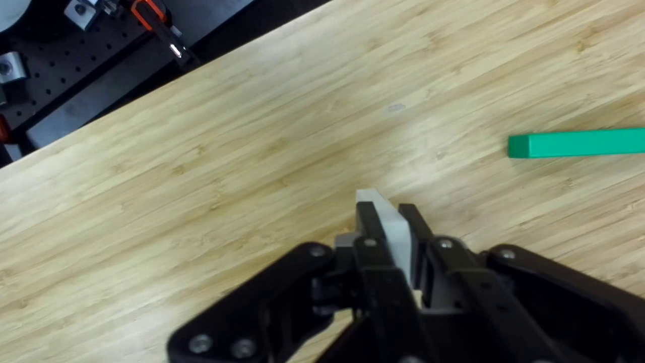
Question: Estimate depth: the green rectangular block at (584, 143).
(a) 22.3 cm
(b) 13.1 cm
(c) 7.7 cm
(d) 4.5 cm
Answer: (a) 22.3 cm

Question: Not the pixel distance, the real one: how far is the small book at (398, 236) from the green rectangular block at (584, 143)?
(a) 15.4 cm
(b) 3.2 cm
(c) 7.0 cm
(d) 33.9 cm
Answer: (a) 15.4 cm

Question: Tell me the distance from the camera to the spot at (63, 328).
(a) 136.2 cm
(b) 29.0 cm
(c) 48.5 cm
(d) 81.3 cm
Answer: (b) 29.0 cm

